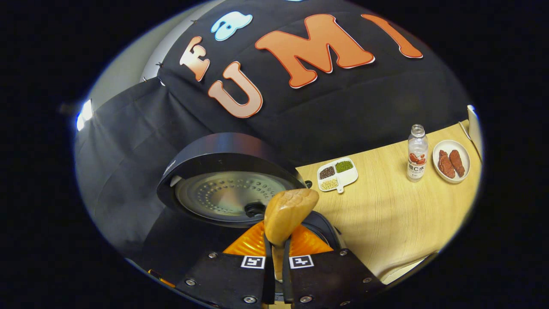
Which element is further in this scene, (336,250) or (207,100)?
(207,100)

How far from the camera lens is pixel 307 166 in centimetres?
69.9

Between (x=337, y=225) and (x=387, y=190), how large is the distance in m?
0.20

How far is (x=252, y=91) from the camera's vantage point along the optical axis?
0.54 meters

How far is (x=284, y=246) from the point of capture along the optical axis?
94mm

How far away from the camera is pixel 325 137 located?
58.7 cm

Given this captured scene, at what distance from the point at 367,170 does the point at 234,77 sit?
71.1 centimetres

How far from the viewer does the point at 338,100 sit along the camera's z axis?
0.45 meters

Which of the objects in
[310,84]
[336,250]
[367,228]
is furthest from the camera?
[310,84]

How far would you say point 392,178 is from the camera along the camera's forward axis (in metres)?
0.32

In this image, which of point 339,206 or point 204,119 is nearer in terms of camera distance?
point 339,206

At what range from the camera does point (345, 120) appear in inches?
19.46

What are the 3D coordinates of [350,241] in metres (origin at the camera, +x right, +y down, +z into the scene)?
(0.199, 0.253, 0.255)

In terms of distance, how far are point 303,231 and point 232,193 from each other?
13.0 cm

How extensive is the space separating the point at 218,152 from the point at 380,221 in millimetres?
410

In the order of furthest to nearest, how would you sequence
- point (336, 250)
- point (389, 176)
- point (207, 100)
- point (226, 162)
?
point (207, 100) → point (389, 176) → point (226, 162) → point (336, 250)

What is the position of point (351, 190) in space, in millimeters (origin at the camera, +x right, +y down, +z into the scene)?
(260, 130, 408)

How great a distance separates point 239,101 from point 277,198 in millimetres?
640

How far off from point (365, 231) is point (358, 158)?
0.35 m

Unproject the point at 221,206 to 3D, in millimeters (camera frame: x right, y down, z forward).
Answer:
(-96, 102, 220)

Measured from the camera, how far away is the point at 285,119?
596mm

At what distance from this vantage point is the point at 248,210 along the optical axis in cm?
22.6
